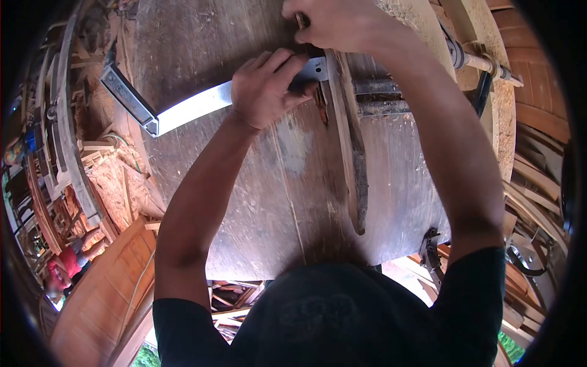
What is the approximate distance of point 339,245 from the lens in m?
0.367

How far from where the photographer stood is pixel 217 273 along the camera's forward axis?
432 mm

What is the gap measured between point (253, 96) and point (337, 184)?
0.200 meters

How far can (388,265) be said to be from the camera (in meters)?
1.587

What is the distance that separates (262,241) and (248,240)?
0.097 ft

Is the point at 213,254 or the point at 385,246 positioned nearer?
the point at 385,246

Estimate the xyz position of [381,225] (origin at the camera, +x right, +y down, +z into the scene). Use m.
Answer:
(0.189, 0.080, 0.344)

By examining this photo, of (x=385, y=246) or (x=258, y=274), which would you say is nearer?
(x=385, y=246)

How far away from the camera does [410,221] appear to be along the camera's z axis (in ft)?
1.110

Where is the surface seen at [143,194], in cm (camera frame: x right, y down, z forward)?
(-146.1, 8.3, 146.3)

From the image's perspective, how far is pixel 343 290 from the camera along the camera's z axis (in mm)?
240

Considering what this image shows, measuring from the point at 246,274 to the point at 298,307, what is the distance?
228 mm

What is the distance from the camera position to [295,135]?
0.296m

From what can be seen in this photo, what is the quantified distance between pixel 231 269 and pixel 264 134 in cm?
33.0

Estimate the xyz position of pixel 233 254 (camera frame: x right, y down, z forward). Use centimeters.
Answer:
(-12.7, 15.4, 39.6)

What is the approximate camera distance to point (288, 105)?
0.817 feet

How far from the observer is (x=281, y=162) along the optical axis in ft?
1.030

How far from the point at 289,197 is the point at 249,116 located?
0.518 ft

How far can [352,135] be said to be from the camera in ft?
0.658

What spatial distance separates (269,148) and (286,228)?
157mm
